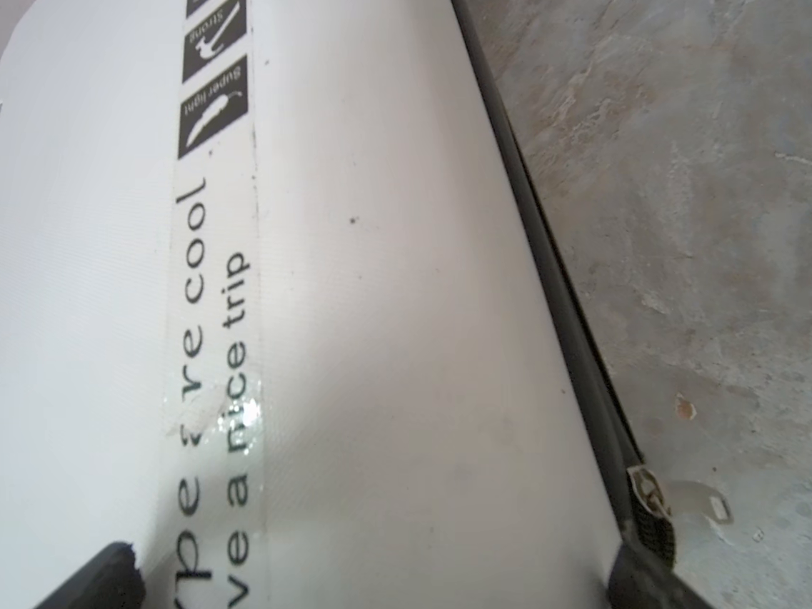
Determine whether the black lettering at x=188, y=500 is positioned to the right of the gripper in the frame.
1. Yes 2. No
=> 2.
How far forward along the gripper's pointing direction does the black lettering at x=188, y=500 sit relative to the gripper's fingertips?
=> 0.008 metres
